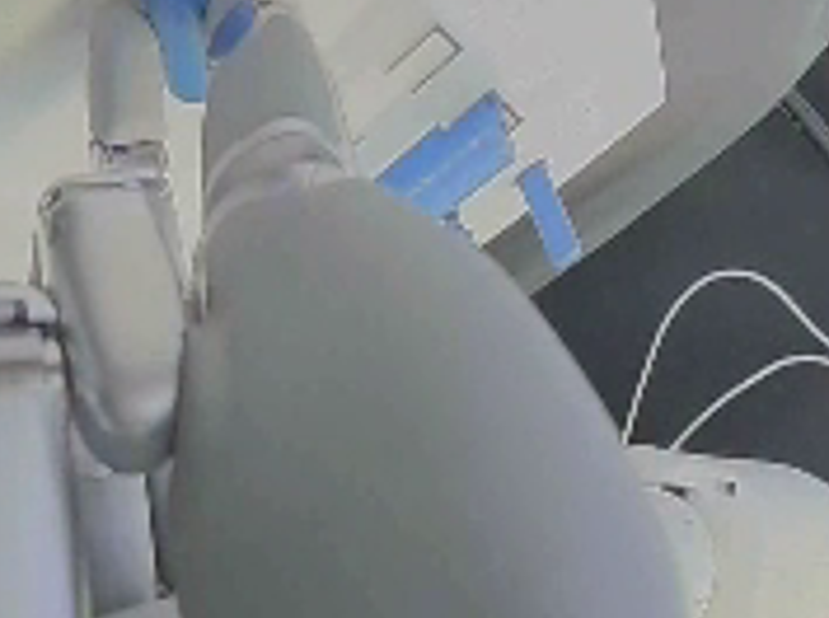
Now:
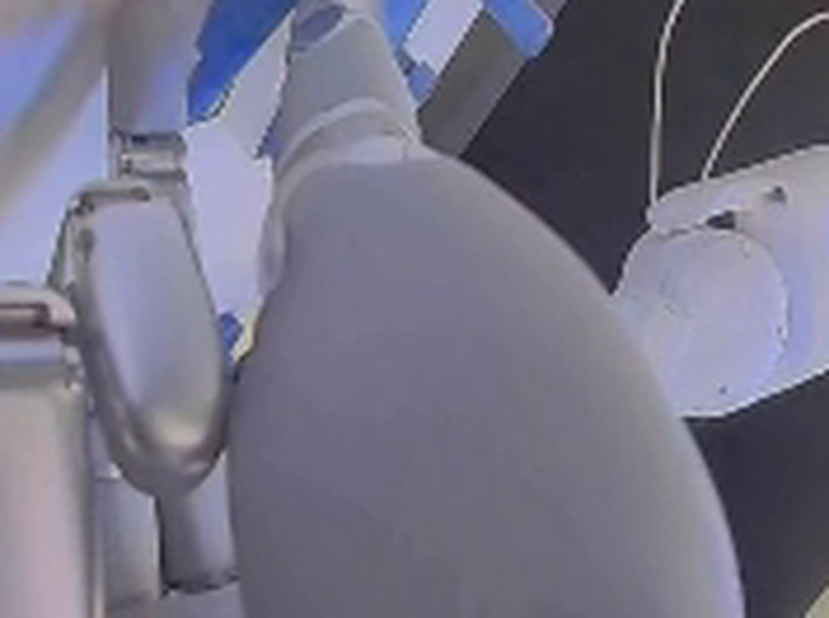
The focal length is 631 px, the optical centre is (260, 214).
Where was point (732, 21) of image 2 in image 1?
[732, 329]
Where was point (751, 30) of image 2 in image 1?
[747, 344]
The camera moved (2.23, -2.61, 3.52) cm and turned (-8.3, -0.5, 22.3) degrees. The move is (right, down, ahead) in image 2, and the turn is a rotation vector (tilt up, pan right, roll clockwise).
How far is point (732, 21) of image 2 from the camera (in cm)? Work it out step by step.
In image 1: (732, 329)
Lens distortion: too large to triangulate
Estimated depth ≈ 60.0 cm
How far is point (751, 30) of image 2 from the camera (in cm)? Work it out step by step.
In image 1: (747, 344)
Lens distortion: too large to triangulate
Estimated depth ≈ 58.8 cm
